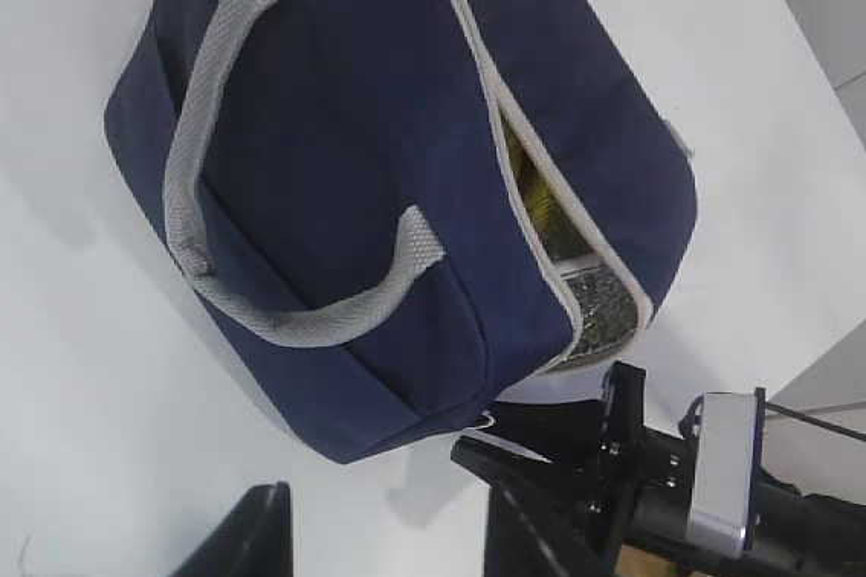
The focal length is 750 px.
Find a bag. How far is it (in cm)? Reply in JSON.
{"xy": [347, 199], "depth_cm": 27.8}
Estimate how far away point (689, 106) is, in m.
0.630
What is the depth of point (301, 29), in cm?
26.1
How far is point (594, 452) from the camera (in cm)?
35.8
